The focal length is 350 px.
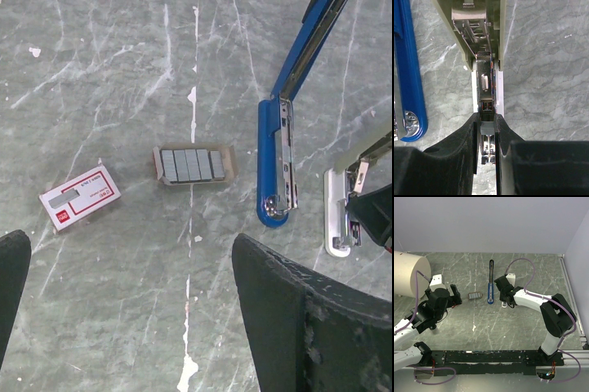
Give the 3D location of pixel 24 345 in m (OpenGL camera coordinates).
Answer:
(-0.148, -0.130, -0.285)

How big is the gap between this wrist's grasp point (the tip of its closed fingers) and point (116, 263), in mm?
198

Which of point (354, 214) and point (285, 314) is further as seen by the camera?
point (354, 214)

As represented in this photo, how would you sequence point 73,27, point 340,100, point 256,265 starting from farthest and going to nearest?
point 340,100
point 73,27
point 256,265

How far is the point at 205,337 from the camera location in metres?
0.350

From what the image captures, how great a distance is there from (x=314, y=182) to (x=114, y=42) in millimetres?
287

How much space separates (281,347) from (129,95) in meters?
0.332

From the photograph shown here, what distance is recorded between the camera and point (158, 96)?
0.394 metres

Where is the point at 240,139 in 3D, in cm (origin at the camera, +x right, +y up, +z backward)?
(5.0, 6.6, -42.3)

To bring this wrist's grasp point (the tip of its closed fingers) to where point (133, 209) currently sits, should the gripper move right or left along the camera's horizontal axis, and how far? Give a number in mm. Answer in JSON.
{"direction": "left", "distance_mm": 36}

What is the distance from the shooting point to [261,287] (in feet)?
0.380

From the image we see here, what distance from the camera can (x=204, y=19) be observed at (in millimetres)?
444

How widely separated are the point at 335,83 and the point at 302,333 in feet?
1.579

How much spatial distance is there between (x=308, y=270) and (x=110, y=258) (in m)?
0.256

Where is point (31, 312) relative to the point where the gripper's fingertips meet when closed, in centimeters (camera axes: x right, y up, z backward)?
(-11.6, -8.5, -14.6)

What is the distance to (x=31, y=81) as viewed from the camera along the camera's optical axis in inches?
13.42

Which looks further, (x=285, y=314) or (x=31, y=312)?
(x=31, y=312)

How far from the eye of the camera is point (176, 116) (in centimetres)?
39.7

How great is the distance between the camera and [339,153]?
0.475 metres

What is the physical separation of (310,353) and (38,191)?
29.6cm

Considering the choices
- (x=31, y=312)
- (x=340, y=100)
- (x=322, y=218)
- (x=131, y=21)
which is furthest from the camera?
(x=340, y=100)

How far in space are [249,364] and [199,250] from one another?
0.403ft

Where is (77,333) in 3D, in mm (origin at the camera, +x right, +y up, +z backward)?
(-107, -123, -304)

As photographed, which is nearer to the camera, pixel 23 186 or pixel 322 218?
pixel 23 186

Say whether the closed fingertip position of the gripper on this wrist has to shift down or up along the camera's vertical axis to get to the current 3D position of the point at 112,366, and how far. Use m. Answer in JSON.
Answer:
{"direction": "down", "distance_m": 0.136}

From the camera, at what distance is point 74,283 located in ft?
1.028

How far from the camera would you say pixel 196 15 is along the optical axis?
0.441 meters
